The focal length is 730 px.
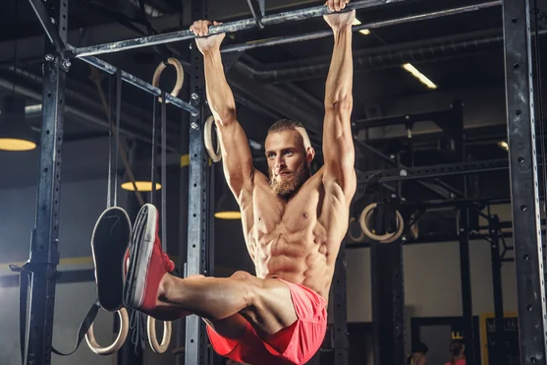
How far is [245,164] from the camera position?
414cm

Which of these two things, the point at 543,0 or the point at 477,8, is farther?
the point at 543,0

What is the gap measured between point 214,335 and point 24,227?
30.4 feet

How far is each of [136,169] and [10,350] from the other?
3585 mm

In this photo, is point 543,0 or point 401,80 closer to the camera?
point 543,0

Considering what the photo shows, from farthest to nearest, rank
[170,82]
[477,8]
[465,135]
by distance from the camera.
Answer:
1. [465,135]
2. [170,82]
3. [477,8]

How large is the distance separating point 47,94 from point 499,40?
4789mm

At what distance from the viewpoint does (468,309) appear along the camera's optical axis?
8.30 meters

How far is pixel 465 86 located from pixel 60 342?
708 centimetres

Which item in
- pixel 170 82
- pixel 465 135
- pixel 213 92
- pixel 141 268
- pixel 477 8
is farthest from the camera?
pixel 465 135

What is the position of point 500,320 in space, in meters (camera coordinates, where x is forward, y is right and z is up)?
(9.00, 2.80, -1.70)

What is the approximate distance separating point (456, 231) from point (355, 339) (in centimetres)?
268

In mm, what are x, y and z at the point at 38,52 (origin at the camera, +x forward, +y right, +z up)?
(7687, -2465, 1362)

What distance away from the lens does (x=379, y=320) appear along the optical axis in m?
8.02

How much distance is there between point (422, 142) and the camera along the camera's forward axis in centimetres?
1105

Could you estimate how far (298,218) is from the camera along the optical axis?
3.82 m

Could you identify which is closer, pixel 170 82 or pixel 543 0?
pixel 543 0

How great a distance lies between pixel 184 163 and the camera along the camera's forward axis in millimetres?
8378

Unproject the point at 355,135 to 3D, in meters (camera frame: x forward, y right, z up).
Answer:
(7.20, 0.81, 0.47)

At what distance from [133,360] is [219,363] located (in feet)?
3.80

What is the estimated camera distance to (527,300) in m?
2.65

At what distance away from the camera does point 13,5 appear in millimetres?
7150

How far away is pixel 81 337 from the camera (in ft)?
11.1
